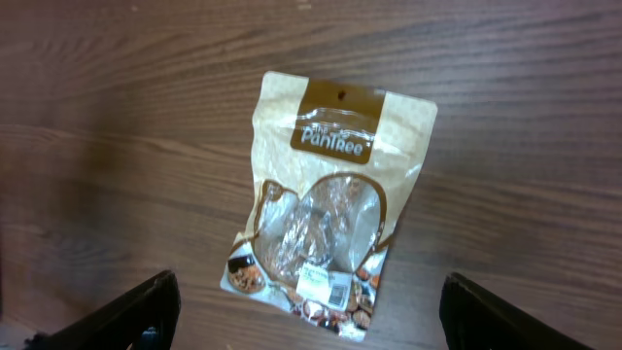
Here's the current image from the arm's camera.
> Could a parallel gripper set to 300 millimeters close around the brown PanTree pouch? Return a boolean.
true
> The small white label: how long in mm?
My estimate is 48 millimeters.
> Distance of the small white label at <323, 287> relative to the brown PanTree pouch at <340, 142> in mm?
It comes to 135 millimeters.
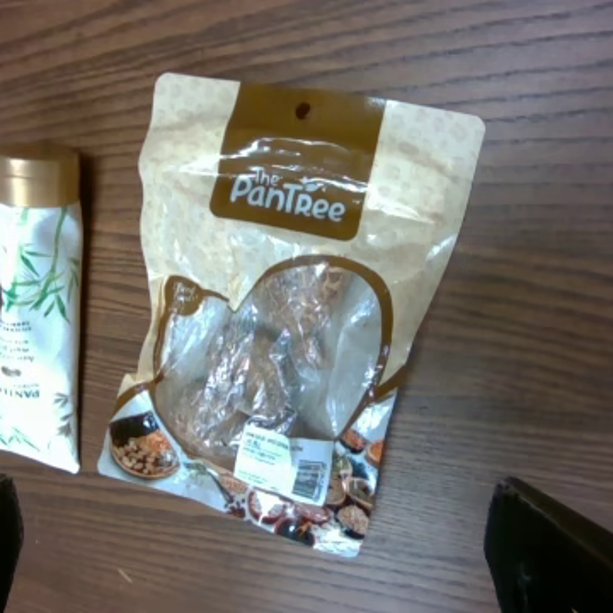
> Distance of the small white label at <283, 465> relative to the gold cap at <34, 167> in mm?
It comes to 201 millimeters.
